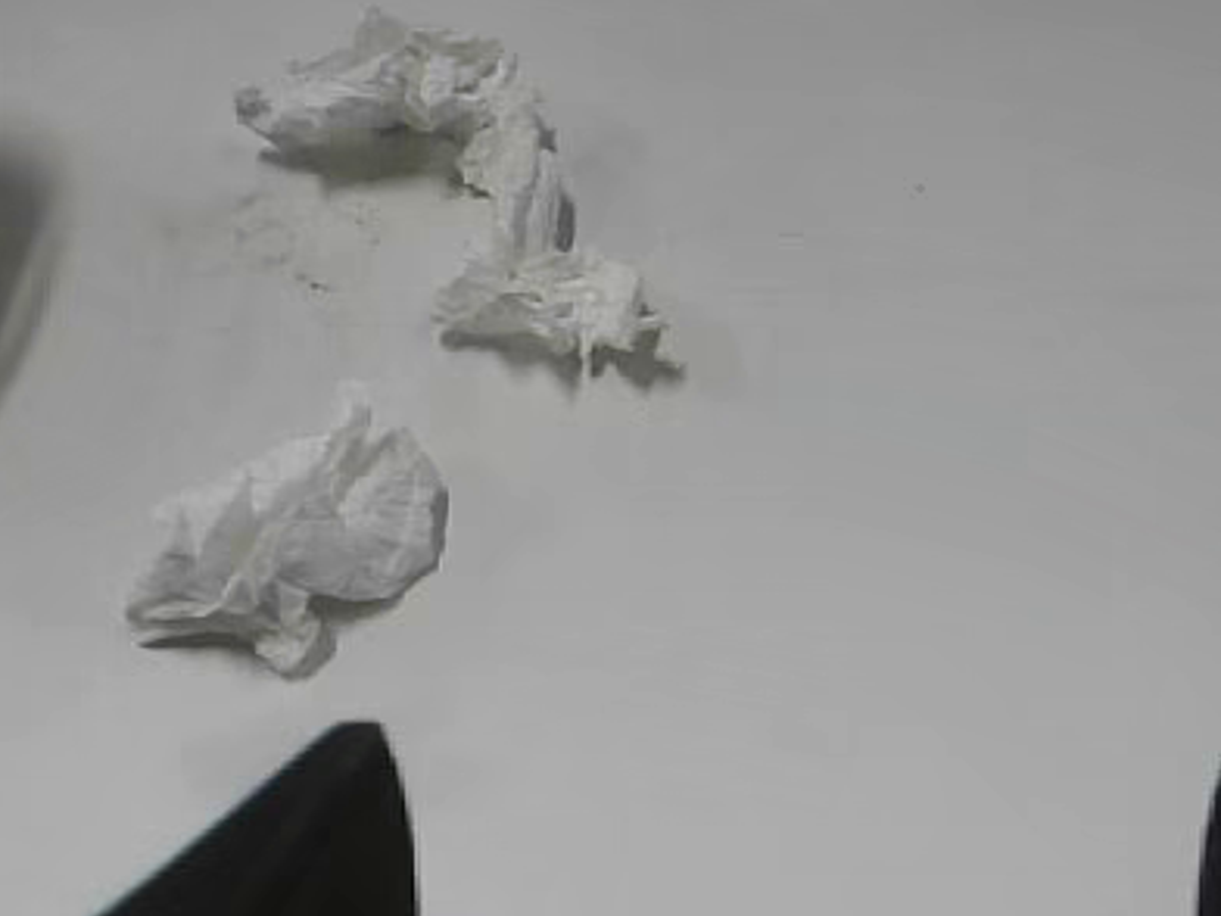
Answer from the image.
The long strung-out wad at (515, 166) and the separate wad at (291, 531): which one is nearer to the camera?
Closer: the separate wad

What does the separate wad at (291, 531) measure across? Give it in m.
roughly 0.044 metres

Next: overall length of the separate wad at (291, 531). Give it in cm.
My estimate is 7.8 centimetres.

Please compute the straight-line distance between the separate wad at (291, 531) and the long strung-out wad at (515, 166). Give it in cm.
I get 14.9 centimetres.

